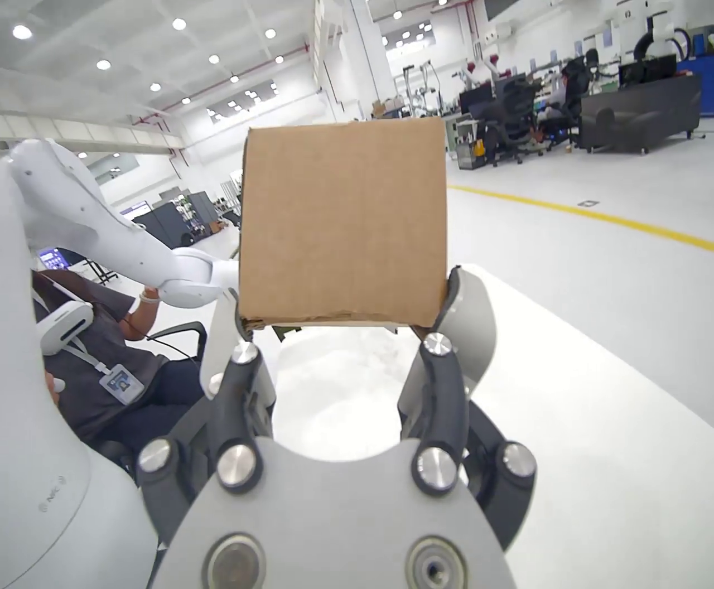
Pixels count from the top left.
sensor-to-carton near (342, 224) distance: 102 millimetres
Euclidean distance pixel (366, 206) to the carton near (342, 224): 11 millimetres
3D dist pixel (71, 77) to pixel (529, 182): 7128 millimetres
Euclidean distance pixel (170, 491) to pixel (561, 309): 1564 millimetres
pixel (71, 77) vs pixel (529, 182) nearer: Pixel (529, 182)
pixel (170, 491) distance from viewpoint: 55 millimetres
